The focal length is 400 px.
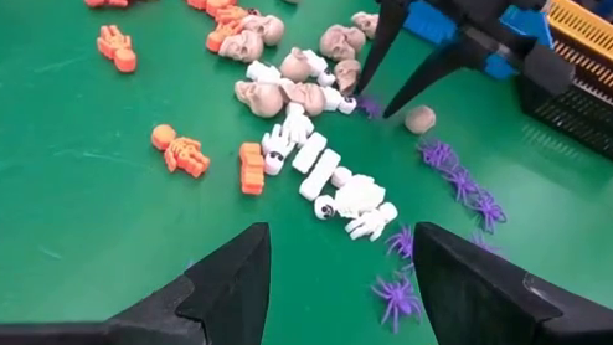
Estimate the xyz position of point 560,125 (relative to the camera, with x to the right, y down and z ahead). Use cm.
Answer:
(26.6, -4.9, 42.0)

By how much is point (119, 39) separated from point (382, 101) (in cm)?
19.8

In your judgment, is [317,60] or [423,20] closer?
[317,60]

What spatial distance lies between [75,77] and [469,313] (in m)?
0.232

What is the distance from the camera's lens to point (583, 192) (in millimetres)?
382

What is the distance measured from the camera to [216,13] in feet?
0.921

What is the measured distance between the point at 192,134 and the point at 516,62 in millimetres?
213

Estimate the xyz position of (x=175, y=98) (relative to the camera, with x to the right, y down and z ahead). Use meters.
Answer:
(-0.080, -0.045, 0.244)

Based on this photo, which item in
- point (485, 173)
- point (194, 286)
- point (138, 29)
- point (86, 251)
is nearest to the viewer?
point (194, 286)

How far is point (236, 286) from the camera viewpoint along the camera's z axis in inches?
2.85

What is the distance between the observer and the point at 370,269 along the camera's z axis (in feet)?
0.746

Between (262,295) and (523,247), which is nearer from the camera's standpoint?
(262,295)

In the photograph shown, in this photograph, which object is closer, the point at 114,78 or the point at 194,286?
the point at 194,286

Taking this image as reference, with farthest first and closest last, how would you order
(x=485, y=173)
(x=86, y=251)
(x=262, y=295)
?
(x=485, y=173), (x=86, y=251), (x=262, y=295)

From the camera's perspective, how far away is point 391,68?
1.188 ft

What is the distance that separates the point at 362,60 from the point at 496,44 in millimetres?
110

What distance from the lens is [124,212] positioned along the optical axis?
0.188m

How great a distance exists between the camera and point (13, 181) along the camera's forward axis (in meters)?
0.176

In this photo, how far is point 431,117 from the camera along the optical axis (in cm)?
31.5

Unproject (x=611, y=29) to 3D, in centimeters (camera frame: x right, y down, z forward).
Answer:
(38.4, -18.1, 50.3)

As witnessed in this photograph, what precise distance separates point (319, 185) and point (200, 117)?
0.083m

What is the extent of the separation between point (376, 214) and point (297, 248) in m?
0.054

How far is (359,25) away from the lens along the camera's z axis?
34.7cm
